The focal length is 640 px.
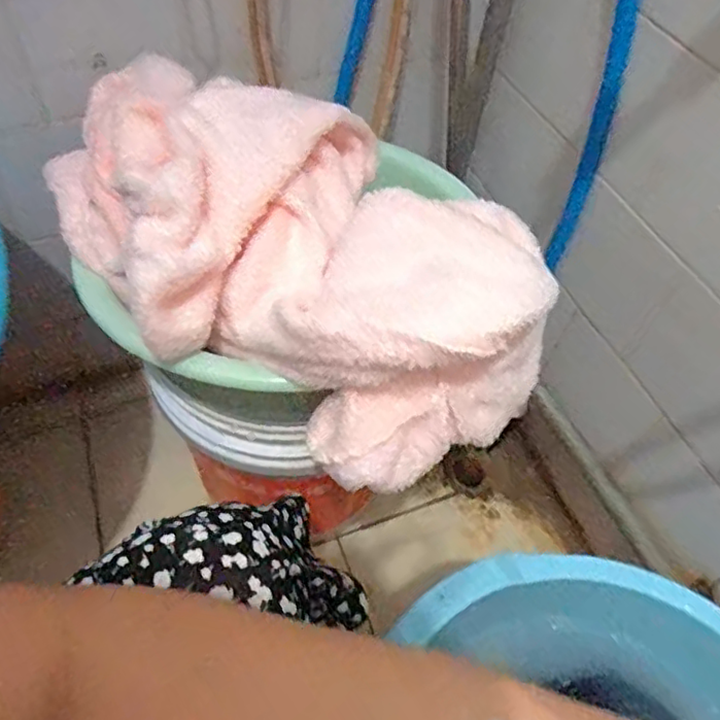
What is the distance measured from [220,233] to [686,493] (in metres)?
0.546

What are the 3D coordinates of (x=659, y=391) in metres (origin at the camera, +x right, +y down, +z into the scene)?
(0.318, 0.033, 0.697)

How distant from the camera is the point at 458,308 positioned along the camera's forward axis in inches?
14.41

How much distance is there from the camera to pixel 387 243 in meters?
0.396

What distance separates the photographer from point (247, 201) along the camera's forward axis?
43.4 centimetres

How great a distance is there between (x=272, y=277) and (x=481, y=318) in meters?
0.160

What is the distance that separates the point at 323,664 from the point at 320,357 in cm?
16.2

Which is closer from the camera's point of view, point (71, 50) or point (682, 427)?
point (71, 50)

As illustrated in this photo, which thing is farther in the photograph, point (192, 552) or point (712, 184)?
point (712, 184)

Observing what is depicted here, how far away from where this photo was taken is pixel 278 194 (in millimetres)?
444

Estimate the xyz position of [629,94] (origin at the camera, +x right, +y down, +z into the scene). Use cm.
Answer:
(24.3, -24.1, 57.3)

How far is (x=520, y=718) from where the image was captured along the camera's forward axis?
0.921 ft

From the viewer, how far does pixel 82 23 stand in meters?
0.565

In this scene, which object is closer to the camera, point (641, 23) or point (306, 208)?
point (306, 208)

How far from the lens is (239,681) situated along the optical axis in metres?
0.297

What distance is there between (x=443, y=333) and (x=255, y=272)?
155 mm

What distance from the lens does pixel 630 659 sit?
578mm

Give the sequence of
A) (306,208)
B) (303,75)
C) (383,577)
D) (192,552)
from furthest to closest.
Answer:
(383,577) → (303,75) → (306,208) → (192,552)

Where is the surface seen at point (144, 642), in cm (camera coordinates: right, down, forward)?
(-9.6, 12.5, 28.9)

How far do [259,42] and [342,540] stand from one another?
24.78 inches

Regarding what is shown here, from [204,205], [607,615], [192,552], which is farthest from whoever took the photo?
[607,615]

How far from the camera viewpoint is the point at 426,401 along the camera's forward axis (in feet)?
1.365

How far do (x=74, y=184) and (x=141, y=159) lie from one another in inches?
4.12
